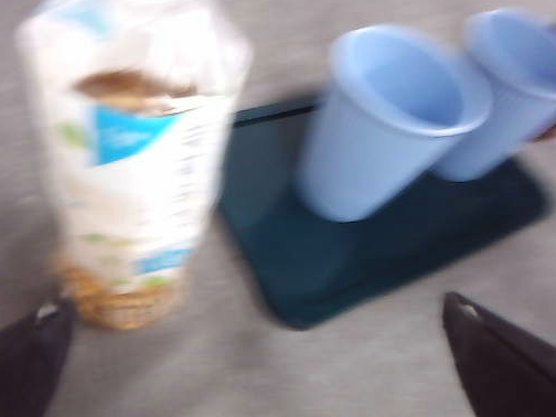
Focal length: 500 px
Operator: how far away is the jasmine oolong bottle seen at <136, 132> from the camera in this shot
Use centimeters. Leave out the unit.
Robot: 13.4
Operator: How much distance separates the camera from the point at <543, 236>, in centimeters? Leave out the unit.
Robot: 39.8
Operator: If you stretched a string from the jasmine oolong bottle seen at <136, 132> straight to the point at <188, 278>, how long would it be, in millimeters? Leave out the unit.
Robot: 175
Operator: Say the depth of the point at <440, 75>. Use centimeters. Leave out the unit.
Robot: 30.2
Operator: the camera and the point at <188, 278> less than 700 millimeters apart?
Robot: Yes.
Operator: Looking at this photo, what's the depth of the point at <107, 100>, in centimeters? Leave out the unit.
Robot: 12.9
